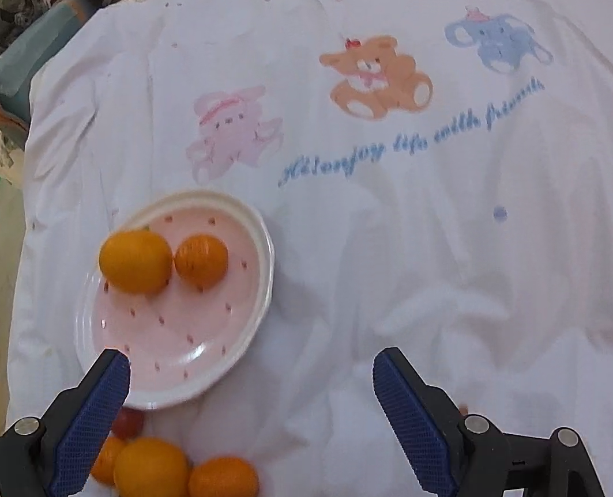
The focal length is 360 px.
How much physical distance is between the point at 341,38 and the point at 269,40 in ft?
0.350

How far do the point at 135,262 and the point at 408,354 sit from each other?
8.51 inches

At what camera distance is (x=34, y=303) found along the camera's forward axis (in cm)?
30.5

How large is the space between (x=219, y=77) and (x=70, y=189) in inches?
9.55

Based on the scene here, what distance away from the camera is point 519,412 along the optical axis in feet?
0.556

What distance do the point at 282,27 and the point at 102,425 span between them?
503 mm

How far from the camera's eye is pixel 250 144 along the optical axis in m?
0.342

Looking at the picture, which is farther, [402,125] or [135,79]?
[135,79]

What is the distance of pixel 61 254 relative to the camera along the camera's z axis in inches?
12.95

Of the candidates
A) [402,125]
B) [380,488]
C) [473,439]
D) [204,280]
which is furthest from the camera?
[402,125]

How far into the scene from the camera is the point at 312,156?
305 mm

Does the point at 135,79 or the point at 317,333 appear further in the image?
the point at 135,79

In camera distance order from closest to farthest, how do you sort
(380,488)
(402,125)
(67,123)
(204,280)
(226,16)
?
(380,488), (204,280), (402,125), (67,123), (226,16)

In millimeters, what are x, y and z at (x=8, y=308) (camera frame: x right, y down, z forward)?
(-1240, 251, 1095)

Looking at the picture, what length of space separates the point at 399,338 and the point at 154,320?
20.3cm

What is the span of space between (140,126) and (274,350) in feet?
1.141

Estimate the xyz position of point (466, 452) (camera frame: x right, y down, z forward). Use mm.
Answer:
(41, 48, 69)

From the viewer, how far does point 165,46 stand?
1.482 feet

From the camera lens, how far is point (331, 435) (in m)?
0.197

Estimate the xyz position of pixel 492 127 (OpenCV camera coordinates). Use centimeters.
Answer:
(16.3, -10.3, 26.5)

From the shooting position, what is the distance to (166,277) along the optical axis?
0.286 meters

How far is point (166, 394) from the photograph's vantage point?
0.222m

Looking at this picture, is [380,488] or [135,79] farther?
[135,79]
